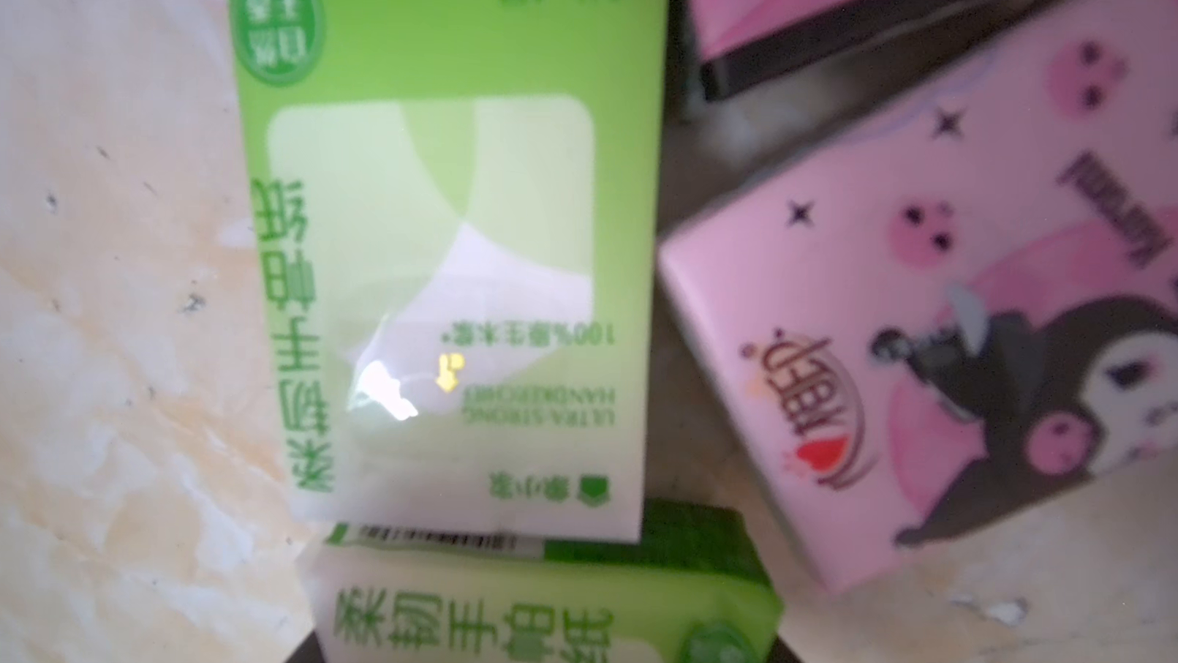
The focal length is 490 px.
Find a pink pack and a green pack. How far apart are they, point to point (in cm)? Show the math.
Pink pack: at (953, 301), depth ≈ 5.7 cm
Green pack: at (451, 51), depth ≈ 5.6 cm
Gap across the image ≈ 6.4 cm
Depth gap = 5.7 - 5.6 = 0.1 cm
Total distance = √(gap across the image² + depth gap²) = √(6.4² + 0.1²) = 6.4 cm
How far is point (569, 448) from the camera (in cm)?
6.5
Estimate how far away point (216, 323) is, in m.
0.093
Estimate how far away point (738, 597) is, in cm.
6.5
